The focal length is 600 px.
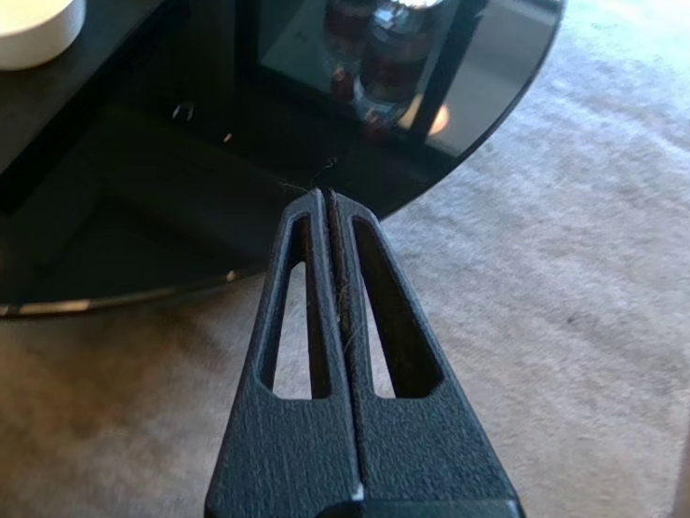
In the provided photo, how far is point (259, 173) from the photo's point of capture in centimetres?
41.7

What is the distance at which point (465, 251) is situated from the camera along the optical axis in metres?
0.935

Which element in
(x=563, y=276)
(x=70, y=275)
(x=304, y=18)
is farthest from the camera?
(x=563, y=276)

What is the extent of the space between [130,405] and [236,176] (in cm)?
45.9

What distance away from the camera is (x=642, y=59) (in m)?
1.169

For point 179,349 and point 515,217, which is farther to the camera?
point 515,217

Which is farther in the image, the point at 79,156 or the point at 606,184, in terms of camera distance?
the point at 606,184

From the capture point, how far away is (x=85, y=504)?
69.0 cm

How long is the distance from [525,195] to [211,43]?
0.663m

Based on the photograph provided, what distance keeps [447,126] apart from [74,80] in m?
0.284

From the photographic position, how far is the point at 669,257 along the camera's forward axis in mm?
987

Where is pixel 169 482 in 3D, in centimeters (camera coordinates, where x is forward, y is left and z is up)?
(71.7, 21.6, -27.1)

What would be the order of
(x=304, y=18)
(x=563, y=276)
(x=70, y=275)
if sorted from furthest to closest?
(x=563, y=276) > (x=304, y=18) > (x=70, y=275)

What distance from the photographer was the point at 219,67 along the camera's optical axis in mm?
458

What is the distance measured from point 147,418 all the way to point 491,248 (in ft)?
1.822

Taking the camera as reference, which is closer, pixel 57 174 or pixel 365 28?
pixel 57 174

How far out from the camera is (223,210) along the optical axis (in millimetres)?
400

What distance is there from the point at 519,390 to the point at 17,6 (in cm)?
74.2

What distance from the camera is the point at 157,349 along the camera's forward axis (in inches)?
30.81

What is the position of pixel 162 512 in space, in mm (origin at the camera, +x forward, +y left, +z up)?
(701, 219, -301)

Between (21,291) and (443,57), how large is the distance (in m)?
0.367

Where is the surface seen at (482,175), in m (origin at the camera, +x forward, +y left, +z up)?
(1.002, -0.219, 0.136)

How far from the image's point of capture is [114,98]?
428 millimetres
